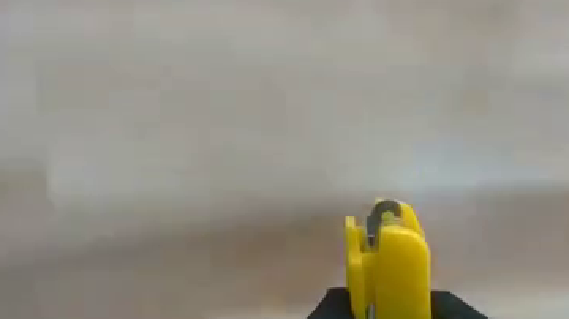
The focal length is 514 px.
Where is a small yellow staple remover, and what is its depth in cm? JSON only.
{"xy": [384, 305], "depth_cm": 8.9}
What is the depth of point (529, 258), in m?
0.212
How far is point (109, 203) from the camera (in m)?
0.173
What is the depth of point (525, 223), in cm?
20.9
